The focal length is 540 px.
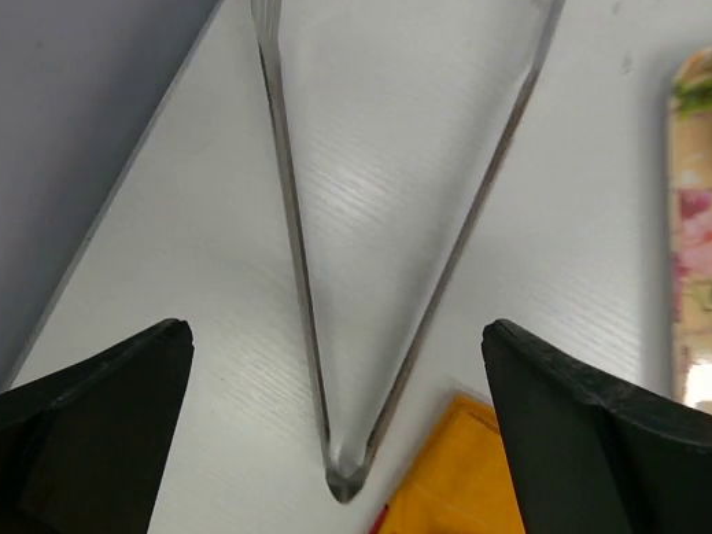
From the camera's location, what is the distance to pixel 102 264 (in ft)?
0.898

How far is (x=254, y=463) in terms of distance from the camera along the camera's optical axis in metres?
0.275

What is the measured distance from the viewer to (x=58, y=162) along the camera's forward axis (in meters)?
0.260

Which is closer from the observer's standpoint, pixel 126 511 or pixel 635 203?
pixel 126 511

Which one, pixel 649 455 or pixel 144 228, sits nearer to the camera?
pixel 649 455

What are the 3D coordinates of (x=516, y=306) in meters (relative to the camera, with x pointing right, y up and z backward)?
(0.077, -0.019, -0.258)

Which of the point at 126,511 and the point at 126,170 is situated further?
the point at 126,170

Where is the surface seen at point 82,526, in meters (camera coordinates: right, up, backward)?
(-0.048, -0.045, -0.093)

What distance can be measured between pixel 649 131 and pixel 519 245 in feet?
0.258

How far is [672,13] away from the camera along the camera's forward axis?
0.792 feet

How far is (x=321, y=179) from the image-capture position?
26.1 centimetres

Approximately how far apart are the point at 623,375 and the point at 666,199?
85 millimetres

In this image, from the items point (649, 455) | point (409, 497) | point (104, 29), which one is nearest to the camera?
point (649, 455)

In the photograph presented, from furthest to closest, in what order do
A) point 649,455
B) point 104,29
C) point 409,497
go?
point 409,497, point 104,29, point 649,455

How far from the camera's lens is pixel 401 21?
252 millimetres

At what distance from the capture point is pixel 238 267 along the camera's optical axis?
0.268 m

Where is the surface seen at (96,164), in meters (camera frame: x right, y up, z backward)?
(-0.137, 0.055, -0.283)

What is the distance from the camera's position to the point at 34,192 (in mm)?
258

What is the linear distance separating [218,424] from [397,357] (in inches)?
3.87

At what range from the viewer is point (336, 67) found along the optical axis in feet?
0.841

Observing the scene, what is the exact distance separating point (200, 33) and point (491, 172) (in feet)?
0.514

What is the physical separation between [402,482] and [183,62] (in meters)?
0.238

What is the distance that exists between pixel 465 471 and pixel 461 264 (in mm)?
99
